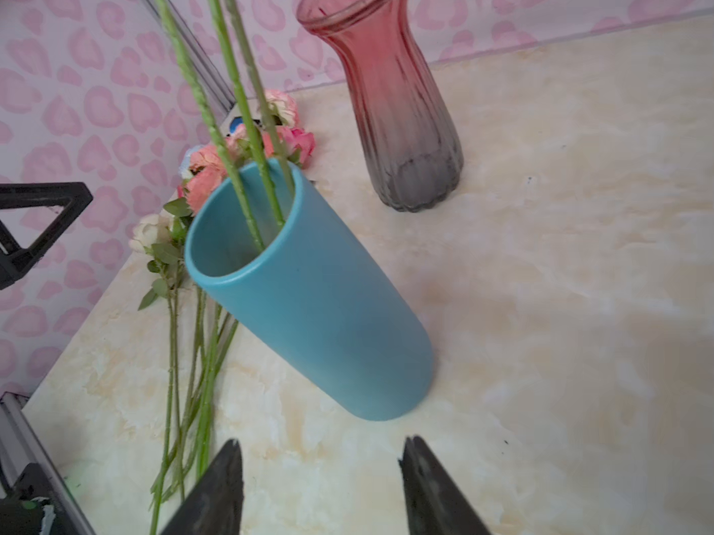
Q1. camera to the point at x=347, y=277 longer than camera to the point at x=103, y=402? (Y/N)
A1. N

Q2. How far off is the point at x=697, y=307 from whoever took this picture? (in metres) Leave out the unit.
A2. 0.266

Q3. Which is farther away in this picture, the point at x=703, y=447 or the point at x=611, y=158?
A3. point at x=611, y=158

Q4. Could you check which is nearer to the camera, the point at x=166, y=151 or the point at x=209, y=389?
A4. point at x=209, y=389

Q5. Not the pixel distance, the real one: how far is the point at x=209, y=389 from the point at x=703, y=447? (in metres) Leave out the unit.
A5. 0.404

